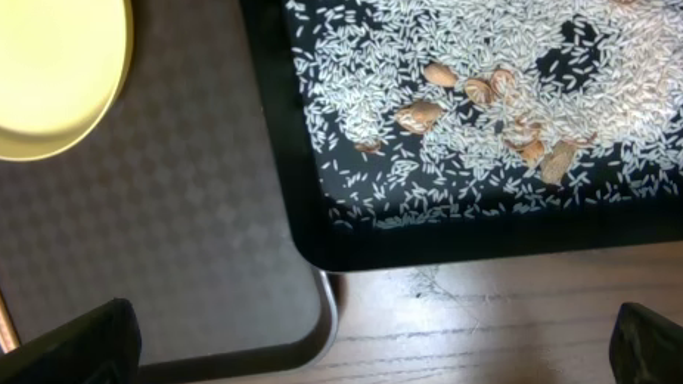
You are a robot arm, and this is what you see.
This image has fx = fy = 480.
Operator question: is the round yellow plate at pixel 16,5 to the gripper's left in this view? yes
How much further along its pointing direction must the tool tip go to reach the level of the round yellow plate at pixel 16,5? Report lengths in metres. about 0.251 metres
